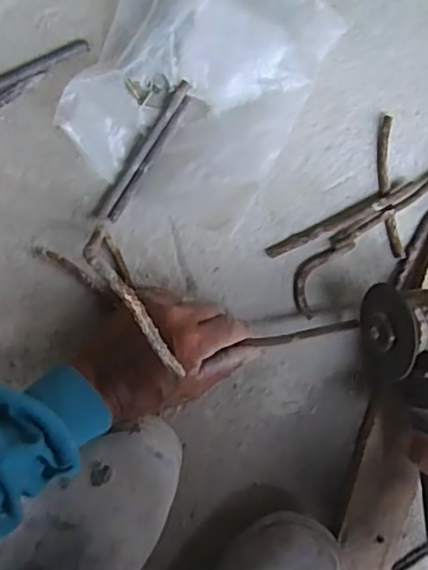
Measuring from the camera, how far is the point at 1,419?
1.165 feet

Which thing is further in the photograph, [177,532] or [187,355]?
[177,532]

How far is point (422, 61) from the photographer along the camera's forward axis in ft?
1.584

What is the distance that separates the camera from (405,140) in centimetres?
48.6

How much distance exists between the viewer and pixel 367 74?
1.547 feet

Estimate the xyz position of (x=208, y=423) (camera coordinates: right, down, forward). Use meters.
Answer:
(-0.005, 0.112, 0.481)

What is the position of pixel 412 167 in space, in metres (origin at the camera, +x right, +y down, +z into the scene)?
(0.162, -0.096, 0.491)

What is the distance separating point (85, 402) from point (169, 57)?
0.825 ft

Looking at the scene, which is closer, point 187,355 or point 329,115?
point 187,355

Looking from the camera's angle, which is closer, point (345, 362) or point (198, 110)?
point (198, 110)

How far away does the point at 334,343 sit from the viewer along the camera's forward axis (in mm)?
489

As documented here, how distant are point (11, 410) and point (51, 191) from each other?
17.0 centimetres

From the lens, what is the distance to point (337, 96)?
471 millimetres

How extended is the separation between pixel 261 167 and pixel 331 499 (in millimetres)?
282

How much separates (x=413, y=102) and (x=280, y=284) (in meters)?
0.183

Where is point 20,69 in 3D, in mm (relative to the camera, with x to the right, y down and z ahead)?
(-142, -157, 424)

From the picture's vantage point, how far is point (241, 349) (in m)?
0.448

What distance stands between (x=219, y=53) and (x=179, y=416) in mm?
283

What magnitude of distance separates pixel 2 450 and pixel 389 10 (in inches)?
16.87

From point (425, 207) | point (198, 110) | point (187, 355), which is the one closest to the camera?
point (187, 355)

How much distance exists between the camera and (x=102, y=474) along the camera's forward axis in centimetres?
41.8

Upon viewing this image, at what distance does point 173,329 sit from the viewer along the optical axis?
0.399 metres

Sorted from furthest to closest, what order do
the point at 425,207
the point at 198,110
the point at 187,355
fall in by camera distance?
the point at 425,207, the point at 198,110, the point at 187,355
